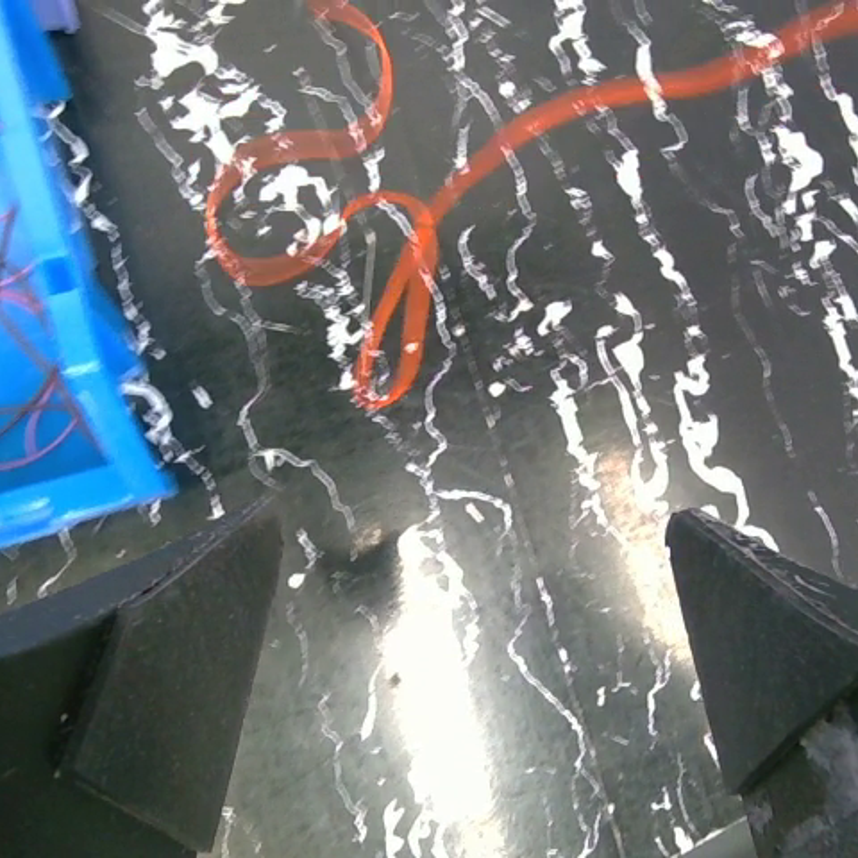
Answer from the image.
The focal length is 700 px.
Distance from the claw tips to the blue bin seen at column 31, row 447 is estimated at 24.3 cm.
